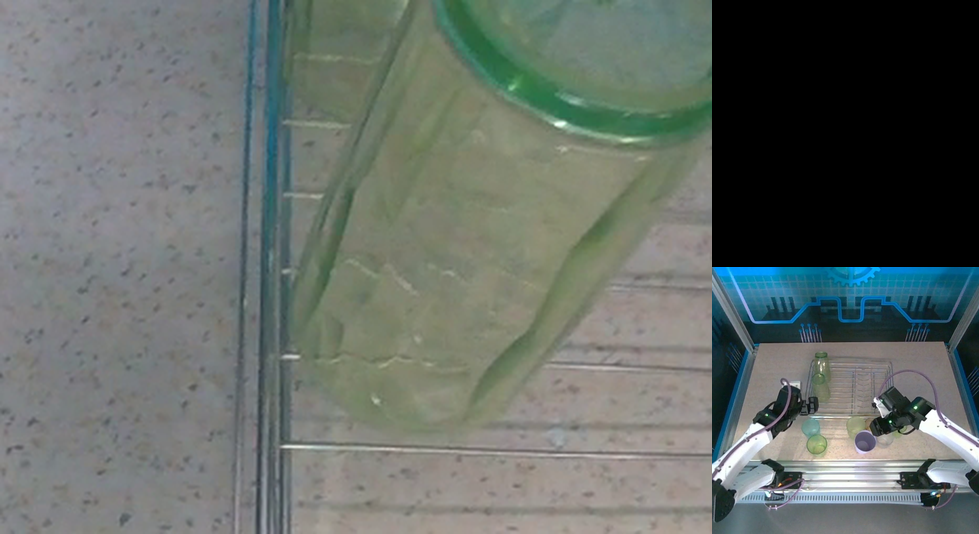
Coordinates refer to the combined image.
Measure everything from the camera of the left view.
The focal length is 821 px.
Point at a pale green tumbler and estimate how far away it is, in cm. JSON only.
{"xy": [509, 158], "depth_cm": 14.6}
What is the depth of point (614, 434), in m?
0.292
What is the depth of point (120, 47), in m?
0.322
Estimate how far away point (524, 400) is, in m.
0.292
